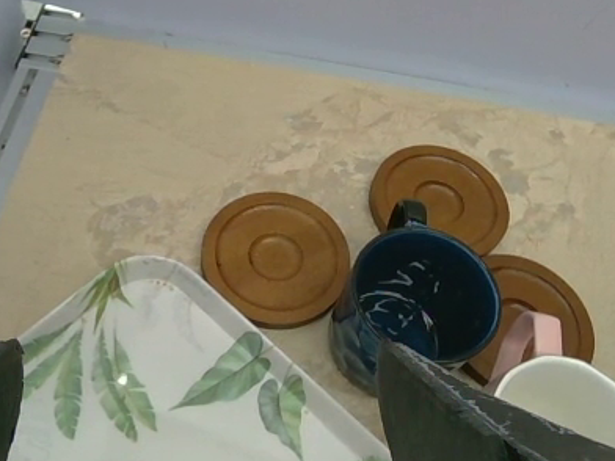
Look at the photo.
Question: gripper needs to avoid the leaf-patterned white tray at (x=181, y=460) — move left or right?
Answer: Right

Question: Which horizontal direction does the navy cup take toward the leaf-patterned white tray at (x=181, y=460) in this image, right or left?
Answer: Left

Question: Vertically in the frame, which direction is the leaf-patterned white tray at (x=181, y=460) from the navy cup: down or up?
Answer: Down

